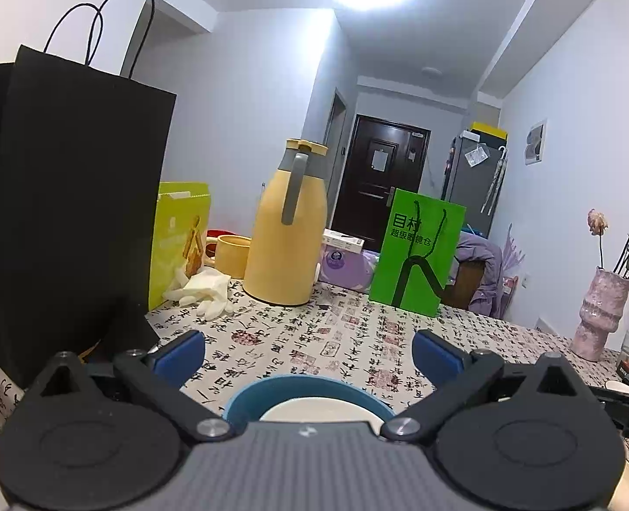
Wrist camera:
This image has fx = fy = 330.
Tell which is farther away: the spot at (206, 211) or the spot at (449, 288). the spot at (449, 288)
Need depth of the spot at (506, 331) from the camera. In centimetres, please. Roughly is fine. 75 centimeters
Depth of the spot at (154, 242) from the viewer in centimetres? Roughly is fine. 45 centimeters
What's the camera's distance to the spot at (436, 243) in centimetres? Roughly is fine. 73 centimeters
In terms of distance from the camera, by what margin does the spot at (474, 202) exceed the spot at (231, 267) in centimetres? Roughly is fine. 232 centimeters
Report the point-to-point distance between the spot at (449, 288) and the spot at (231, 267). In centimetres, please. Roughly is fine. 104 centimeters
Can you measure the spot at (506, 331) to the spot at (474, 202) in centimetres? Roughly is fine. 265 centimeters
